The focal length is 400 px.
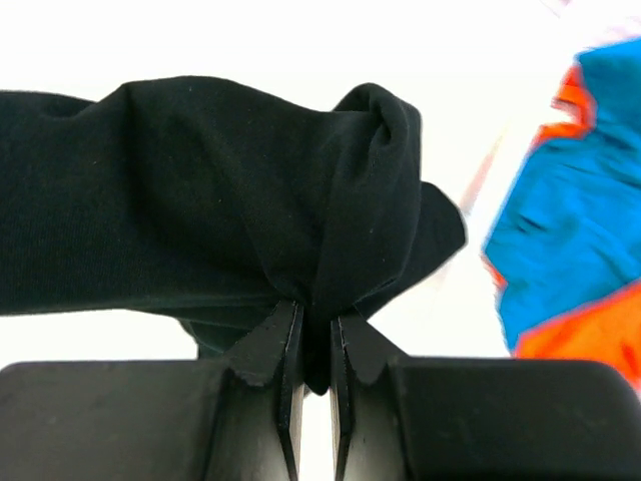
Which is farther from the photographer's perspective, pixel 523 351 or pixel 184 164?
pixel 523 351

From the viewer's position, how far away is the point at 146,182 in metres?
0.147

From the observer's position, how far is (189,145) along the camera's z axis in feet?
0.467

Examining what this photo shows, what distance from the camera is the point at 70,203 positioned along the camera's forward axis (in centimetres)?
14.1

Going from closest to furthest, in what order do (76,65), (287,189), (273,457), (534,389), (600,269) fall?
1. (534,389)
2. (273,457)
3. (287,189)
4. (76,65)
5. (600,269)

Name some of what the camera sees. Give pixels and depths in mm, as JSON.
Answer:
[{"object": "blue t-shirt", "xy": [561, 200], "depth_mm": 344}]

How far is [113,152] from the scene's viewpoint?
0.475 feet

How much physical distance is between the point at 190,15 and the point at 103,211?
261mm

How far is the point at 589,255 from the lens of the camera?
0.356 m

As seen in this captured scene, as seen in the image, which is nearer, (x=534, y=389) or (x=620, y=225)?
(x=534, y=389)

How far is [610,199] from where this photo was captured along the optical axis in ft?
1.128

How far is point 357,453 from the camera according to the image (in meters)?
0.062

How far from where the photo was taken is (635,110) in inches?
12.10

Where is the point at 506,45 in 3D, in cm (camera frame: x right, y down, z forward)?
(18.4, -18.7, 37.9)

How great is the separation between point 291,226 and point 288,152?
2.9cm

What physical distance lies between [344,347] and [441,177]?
1.058 ft

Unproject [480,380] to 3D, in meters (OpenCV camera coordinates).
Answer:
(0.014, 0.012, 0.032)

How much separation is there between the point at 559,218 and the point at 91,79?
41.5 centimetres
